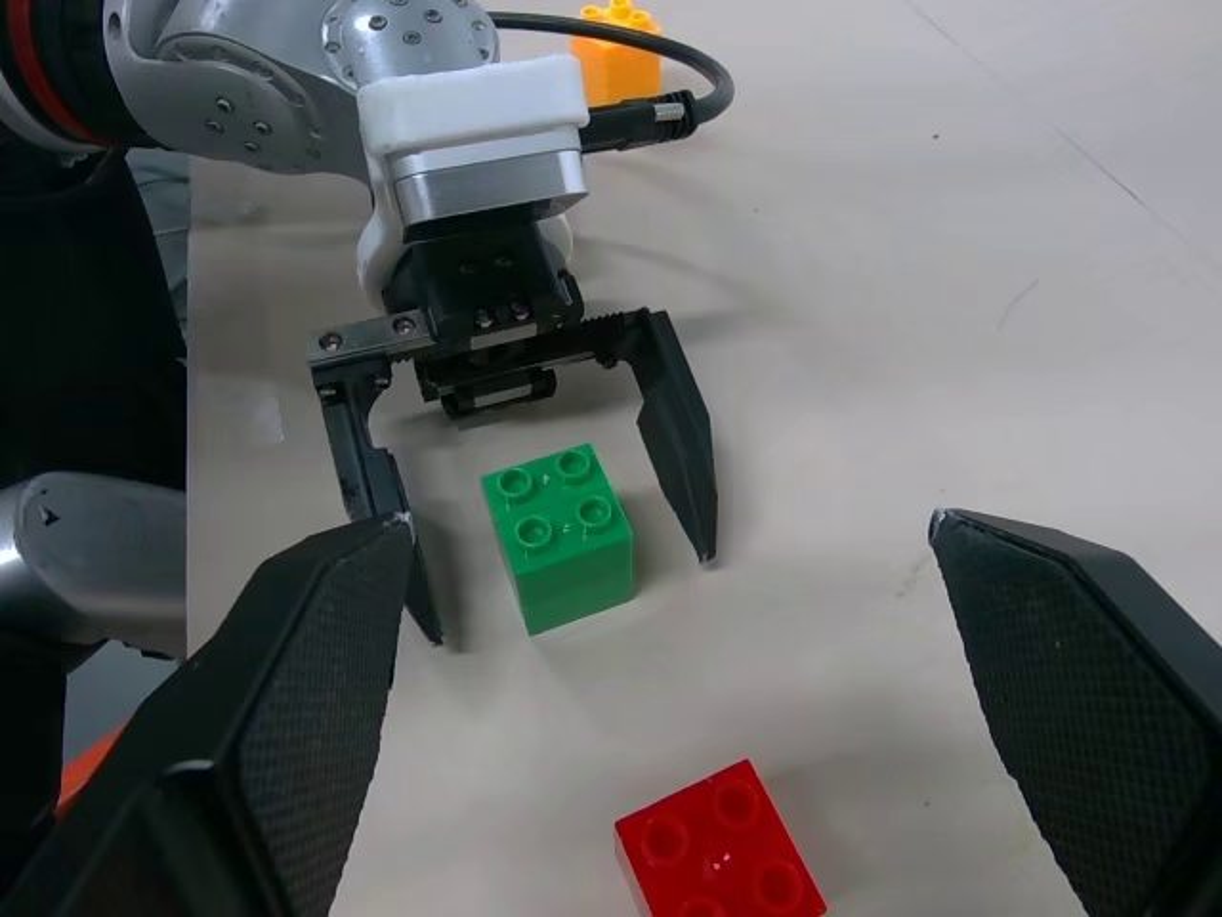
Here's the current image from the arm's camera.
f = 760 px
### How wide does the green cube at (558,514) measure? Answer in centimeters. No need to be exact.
Best guess: 3 cm.

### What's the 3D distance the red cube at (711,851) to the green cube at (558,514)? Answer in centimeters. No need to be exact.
Around 8 cm, point to point.

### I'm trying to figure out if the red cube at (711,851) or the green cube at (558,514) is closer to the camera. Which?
It looks like the red cube is nearer.

